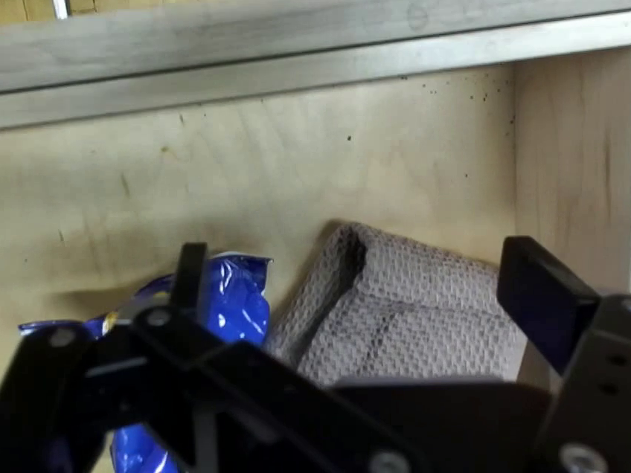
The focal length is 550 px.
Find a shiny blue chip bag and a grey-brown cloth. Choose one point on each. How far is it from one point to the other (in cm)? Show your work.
Shiny blue chip bag: at (234, 304), depth: about 26.7 cm
Grey-brown cloth: at (395, 314), depth: about 27.5 cm
Gap in the image plane: about 8.1 cm
Depth gap = 27.5 - 26.7 = 0.8 cm
Total distance = sqrt(gap in the image plane^2 + depth gap^2) = sqrt(8.1^2 + 0.8^2) = 8.1 cm
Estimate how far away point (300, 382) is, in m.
0.09
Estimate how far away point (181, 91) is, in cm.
19.6
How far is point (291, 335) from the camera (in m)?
0.29
